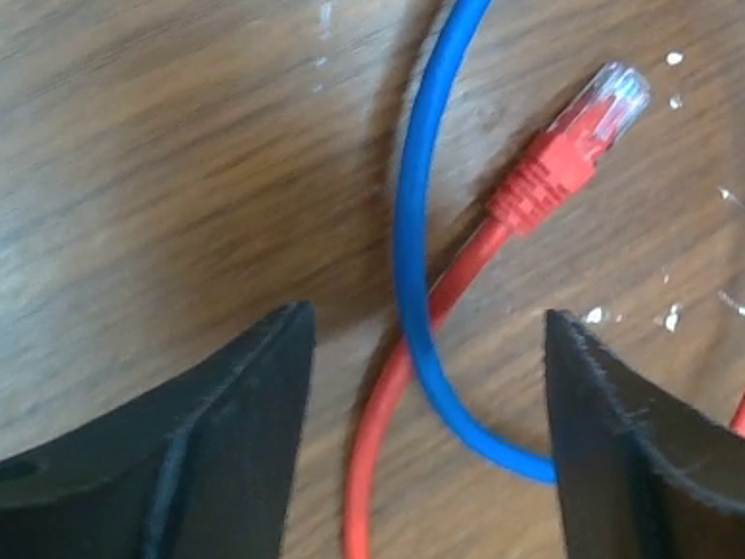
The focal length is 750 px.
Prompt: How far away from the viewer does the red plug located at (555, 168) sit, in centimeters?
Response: 16.2 cm

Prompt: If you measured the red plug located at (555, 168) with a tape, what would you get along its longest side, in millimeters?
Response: 45 mm

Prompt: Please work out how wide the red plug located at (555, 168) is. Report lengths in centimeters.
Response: 1.4 cm

